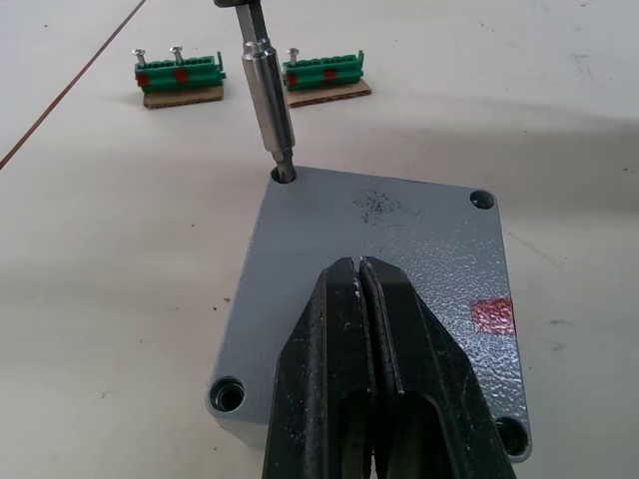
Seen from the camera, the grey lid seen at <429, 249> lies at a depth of 11.1 cm.
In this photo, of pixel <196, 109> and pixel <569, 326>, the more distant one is pixel <196, 109>.
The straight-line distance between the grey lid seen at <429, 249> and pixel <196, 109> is 17.2 cm.
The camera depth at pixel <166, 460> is 12.9 cm.
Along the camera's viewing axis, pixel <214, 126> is 22.0 cm out.
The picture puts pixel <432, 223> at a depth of 11.8 cm.
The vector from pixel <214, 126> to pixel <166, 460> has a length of 16.3 cm.
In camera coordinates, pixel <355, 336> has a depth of 6.6 cm.
